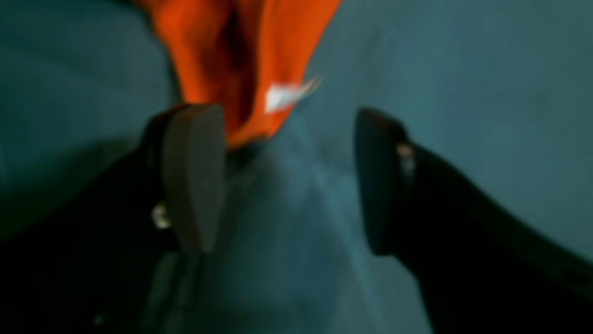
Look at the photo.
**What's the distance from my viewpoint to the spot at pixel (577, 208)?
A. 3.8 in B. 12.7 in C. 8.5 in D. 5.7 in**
D

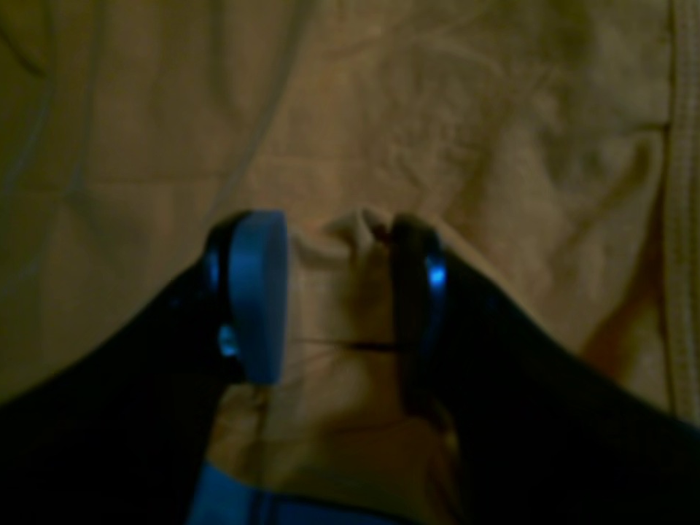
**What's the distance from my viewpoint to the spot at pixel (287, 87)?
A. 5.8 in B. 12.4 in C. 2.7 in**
A

